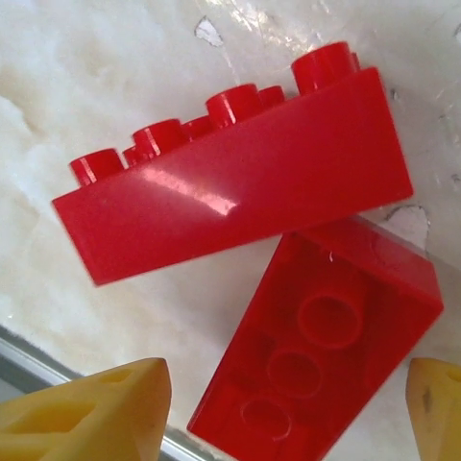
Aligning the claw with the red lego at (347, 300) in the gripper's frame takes 0.011 m right and 0.030 m up.
